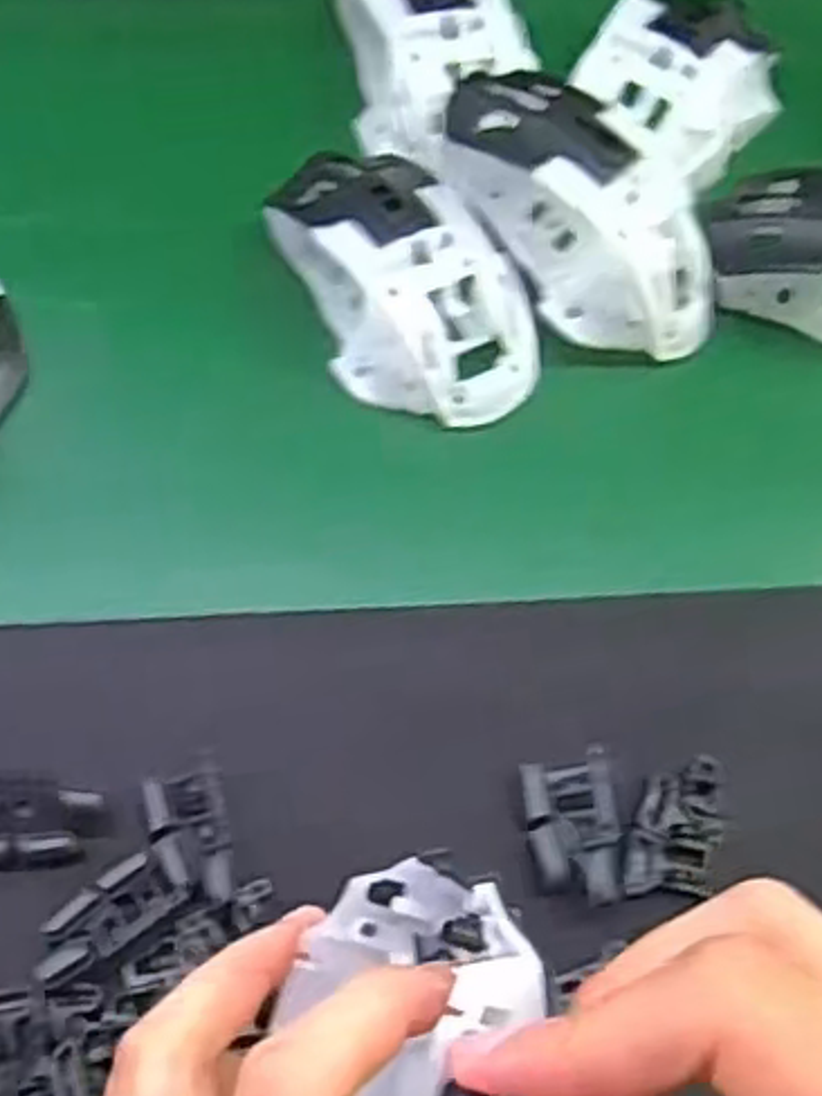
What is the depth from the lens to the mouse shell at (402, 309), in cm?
42.6
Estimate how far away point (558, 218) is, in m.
0.405
